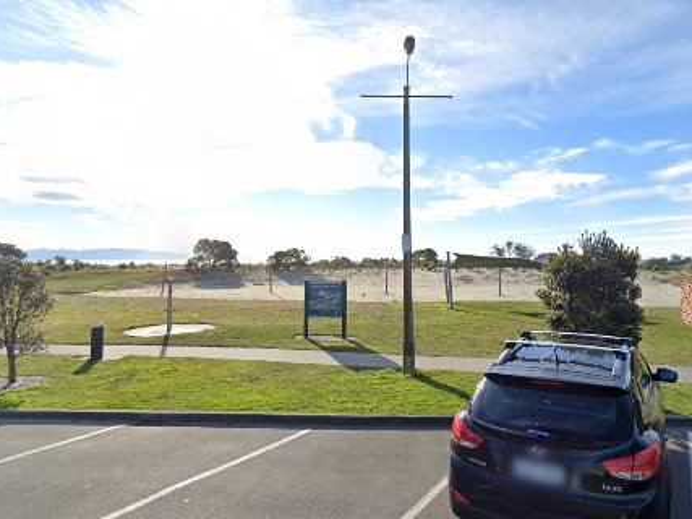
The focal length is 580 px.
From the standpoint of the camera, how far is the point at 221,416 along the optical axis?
8.67m

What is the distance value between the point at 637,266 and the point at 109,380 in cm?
958

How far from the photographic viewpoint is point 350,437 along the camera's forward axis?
310 inches

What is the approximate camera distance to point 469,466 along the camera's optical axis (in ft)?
14.4

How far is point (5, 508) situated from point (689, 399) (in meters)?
9.58

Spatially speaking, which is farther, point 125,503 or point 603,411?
point 125,503

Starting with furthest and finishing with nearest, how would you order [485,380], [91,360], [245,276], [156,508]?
[245,276] > [91,360] > [156,508] > [485,380]

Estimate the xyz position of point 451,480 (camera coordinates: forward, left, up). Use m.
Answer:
(4.60, -0.85, -1.77)

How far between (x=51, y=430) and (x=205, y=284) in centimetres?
3689

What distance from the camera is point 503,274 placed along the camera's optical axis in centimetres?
4746

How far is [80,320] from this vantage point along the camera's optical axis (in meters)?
21.1

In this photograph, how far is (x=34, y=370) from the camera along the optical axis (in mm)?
12193

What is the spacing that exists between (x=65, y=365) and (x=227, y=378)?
12.8 ft

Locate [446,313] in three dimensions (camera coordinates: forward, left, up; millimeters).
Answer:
(24148, -4247, -2288)

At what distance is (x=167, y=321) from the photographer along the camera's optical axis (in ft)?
62.2

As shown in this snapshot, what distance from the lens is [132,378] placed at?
11.3m

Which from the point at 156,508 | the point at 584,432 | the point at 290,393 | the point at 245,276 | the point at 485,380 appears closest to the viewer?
the point at 584,432

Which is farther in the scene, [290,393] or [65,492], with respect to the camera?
[290,393]

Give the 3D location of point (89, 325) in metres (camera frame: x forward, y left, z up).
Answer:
(19.29, 8.14, -2.11)

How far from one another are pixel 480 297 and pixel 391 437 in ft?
94.4

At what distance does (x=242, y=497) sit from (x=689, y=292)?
801 inches

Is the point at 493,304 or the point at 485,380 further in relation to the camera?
the point at 493,304

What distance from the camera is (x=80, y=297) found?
110 feet
